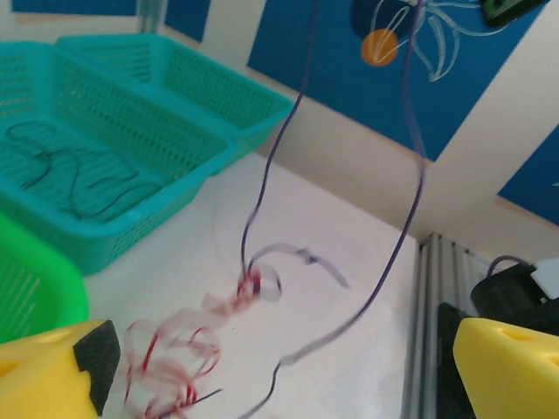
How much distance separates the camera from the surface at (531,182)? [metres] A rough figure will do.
That's 0.59 metres.
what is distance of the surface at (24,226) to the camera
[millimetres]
Maybe 299 millimetres.
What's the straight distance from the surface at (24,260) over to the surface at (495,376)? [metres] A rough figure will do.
Around 0.29 metres.
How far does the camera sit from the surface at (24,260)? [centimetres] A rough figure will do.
Around 25 centimetres.
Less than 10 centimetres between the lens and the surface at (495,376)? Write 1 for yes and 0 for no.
1
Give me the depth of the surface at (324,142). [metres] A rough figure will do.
The surface at (324,142) sits about 0.70 metres away.
